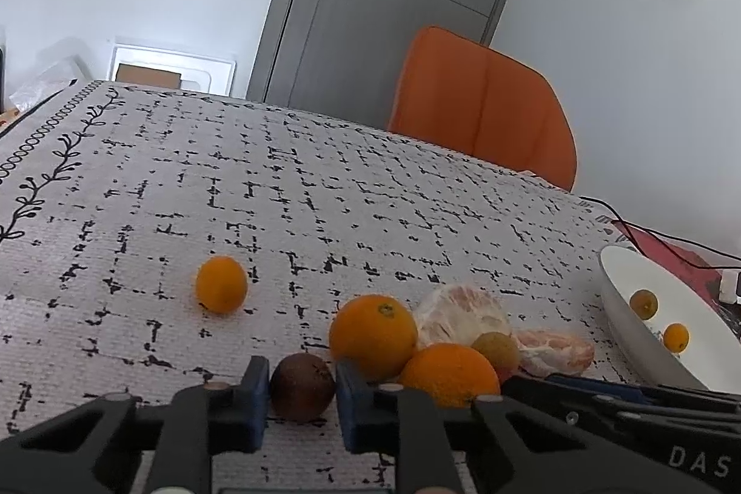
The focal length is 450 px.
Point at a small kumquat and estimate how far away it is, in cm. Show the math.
Pixel: (222, 283)
Edges: (212, 313), (230, 257)
Span in pixels = sqrt((230 - 212)**2 + (313 - 257)**2) = 59 px
True span ~ 2.6 cm
Distance from the camera = focal length * true span / span in pixels = 450 * 2.6 / 59 = 19.8 cm
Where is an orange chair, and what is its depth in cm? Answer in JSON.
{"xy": [482, 105], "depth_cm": 81.4}
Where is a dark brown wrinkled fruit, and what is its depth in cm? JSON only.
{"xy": [302, 388], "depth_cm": 14.3}
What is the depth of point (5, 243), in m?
0.188
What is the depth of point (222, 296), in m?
0.193
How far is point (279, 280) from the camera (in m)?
0.229
